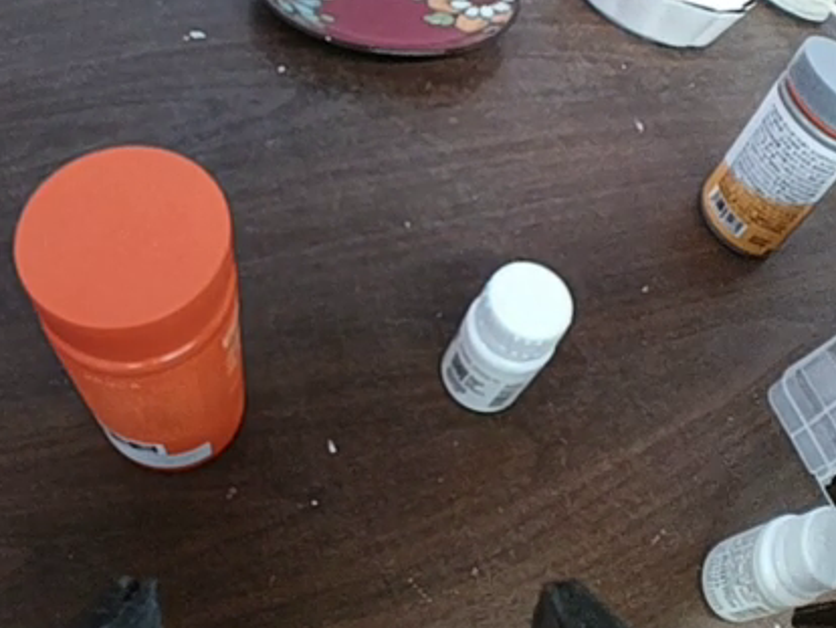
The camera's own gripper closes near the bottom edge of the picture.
- How far in front of the end effector tip, along its axis, is the white bowl located at (631,3)? I need it in centimetres.
= 35.7
- From the wrist camera view, how far is the lid located at (124,241) from the fingertips? I need it in centimetres.
= 9.5
- Relative to where the hand is now, is the white bottle located at (513,328) left or right?
= right
- Is the white bowl located at (631,3) left or right of the gripper, and by how much? I need it in centimetres. Positive means right.
= 17.8
- how far ahead of the gripper tips is the white bottle located at (513,328) along its axis
I need it in centimetres.
= 11.5
- In camera terms, does the TCP go up or down to point at the white bowl located at (631,3)?
= up
